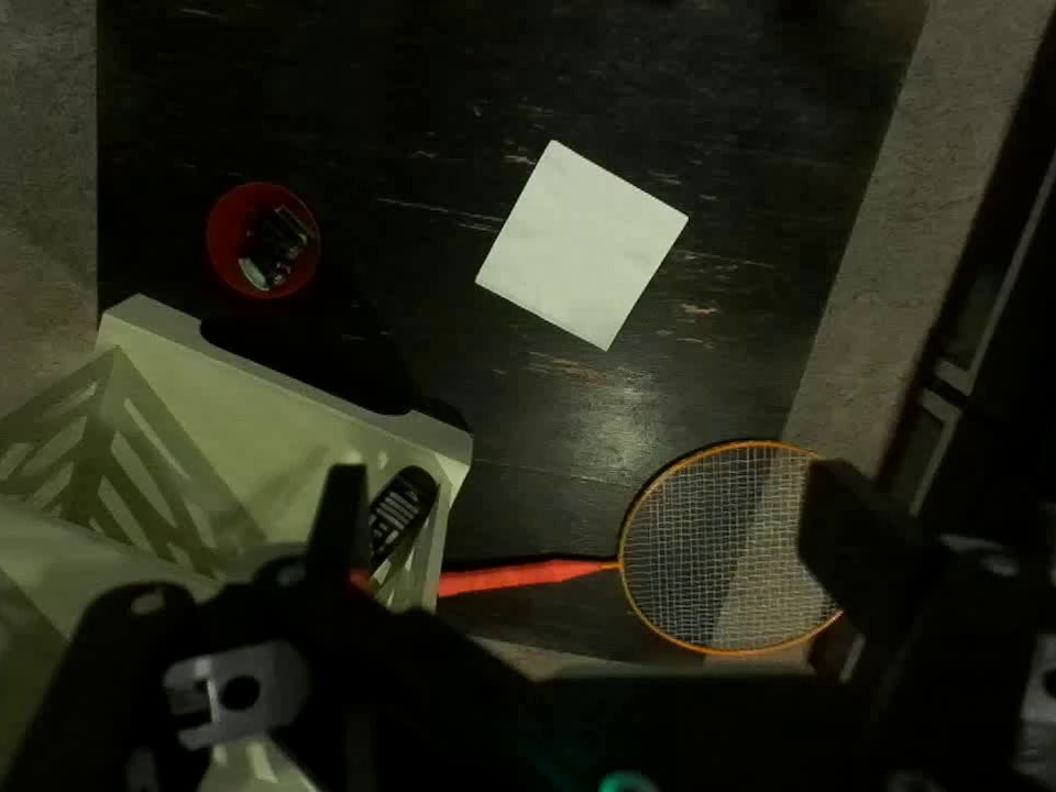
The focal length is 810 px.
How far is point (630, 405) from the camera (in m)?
0.922
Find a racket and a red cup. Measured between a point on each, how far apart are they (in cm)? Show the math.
Racket: at (716, 540), depth ≈ 97.9 cm
Red cup: at (226, 237), depth ≈ 86.6 cm
Gap in the image plane ≈ 66.3 cm
Depth gap = 97.9 - 86.6 = 11.3 cm
Total distance = sqrt(gap in the image plane^2 + depth gap^2) = sqrt(66.3^2 + 11.3^2) = 67.3 cm
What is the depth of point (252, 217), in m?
0.857
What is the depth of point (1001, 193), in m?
1.165
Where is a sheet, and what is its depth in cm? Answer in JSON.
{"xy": [581, 244], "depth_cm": 86.4}
